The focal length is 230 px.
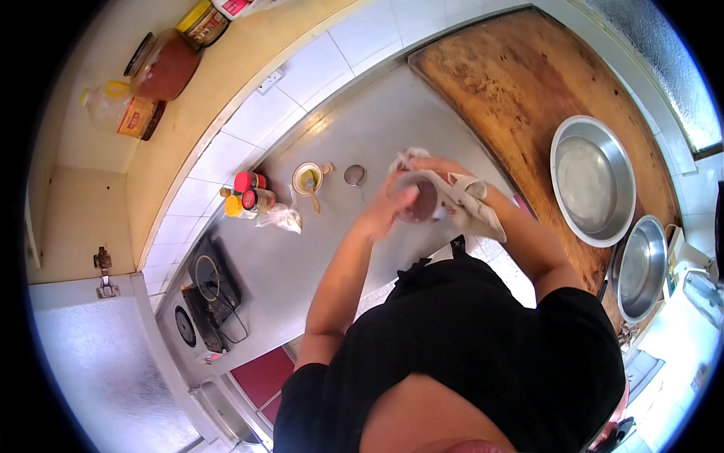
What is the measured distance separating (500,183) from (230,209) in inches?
34.03

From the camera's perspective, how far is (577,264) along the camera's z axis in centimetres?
52.1

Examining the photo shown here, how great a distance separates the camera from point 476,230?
15.14 inches

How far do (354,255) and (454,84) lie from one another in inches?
23.86

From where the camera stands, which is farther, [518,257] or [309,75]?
[309,75]

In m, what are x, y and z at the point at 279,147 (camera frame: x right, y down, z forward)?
(-0.362, -0.301, 0.729)

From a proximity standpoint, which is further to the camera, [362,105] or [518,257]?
[362,105]

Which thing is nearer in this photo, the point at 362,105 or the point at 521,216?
the point at 521,216

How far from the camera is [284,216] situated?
70.4 centimetres

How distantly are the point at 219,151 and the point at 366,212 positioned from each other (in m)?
0.721

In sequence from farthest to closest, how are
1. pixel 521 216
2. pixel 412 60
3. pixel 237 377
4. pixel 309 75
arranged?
pixel 237 377 → pixel 412 60 → pixel 309 75 → pixel 521 216

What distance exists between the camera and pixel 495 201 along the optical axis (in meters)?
0.342

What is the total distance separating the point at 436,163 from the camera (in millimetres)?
350

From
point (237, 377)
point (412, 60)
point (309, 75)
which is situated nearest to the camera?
point (309, 75)

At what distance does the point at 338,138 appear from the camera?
71.1 centimetres

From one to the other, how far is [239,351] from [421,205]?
3.404 feet

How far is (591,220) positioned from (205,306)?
158.3 cm

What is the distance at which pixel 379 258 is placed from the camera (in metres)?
0.709

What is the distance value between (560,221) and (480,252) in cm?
84.0

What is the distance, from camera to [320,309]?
38.0 cm

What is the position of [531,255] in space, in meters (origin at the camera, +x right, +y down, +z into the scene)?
(0.242, 0.038, 0.314)

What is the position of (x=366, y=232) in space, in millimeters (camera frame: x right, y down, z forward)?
(-23, 1, 366)

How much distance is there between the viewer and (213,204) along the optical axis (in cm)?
74.5
